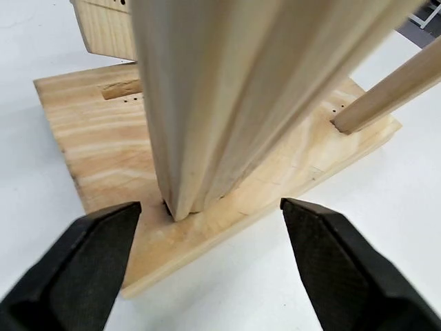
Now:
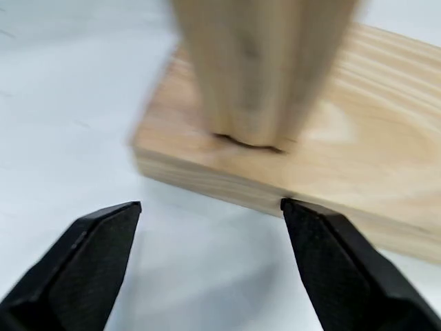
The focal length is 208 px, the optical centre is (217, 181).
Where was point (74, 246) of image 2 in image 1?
on the gripper
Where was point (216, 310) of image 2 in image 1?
hidden
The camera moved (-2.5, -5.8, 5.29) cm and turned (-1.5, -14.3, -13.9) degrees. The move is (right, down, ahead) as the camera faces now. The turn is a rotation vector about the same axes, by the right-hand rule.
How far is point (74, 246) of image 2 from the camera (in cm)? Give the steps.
In image 1: it moves with the camera, so can't triangulate
Depth by eye ~ 6.0 cm
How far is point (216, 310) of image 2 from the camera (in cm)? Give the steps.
In image 1: hidden, so can't triangulate
Depth by eye ~ 10.1 cm
